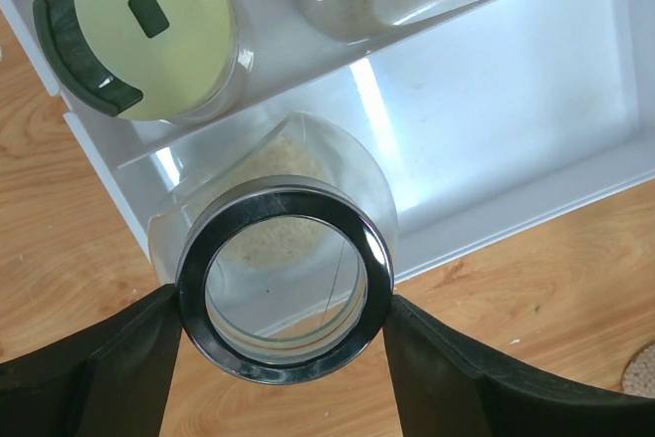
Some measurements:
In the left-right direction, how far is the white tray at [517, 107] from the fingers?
Approximately 0.122 metres to the right.

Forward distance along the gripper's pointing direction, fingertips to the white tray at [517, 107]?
Still 0.121 metres.

